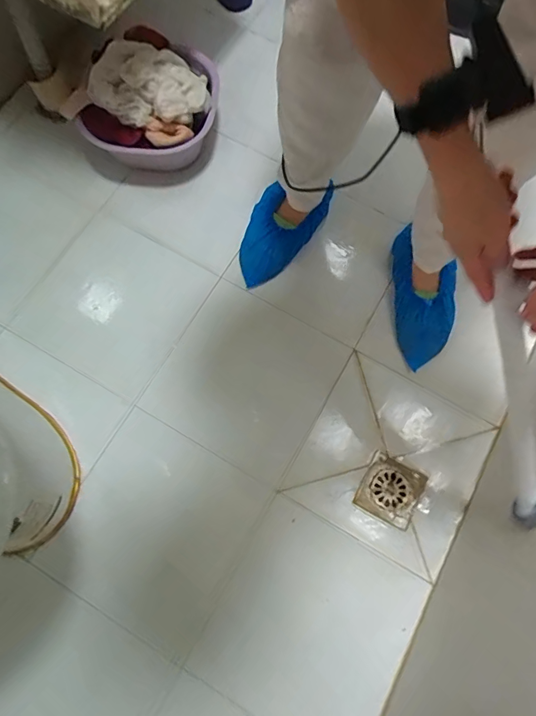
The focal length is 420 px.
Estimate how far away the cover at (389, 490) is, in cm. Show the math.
Edge pixels: (363, 476), (418, 503)
True size: about 10.8 cm
Size in the image = sqrt((418 - 363)^2 + (503 - 476)^2) = 61 px
Distance from the camera = focal length * true size / size in the image = 420 * 10.8 / 61 = 74.4 cm
